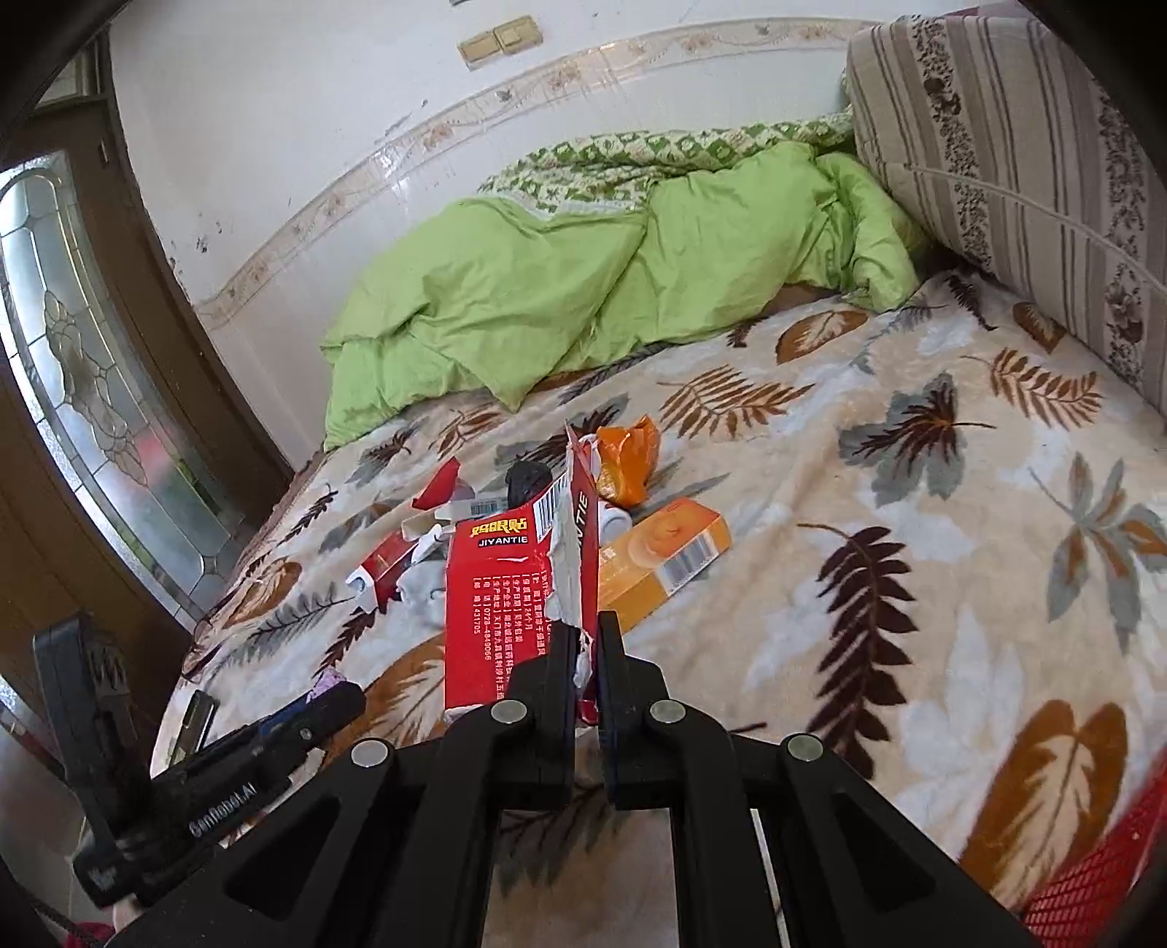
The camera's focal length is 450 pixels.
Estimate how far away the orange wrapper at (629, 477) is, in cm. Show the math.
Real size ≈ 6.3 cm
Edge pixels: (624, 426), (632, 508)
Size in pixels = √((632 - 624)² + (508 - 426)²) = 82 px
Distance = focal length × real size / size in pixels = 450 × 6.3 / 82 = 34.6 cm
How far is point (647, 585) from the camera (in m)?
0.255
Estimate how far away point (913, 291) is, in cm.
41.4
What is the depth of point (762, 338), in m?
0.499
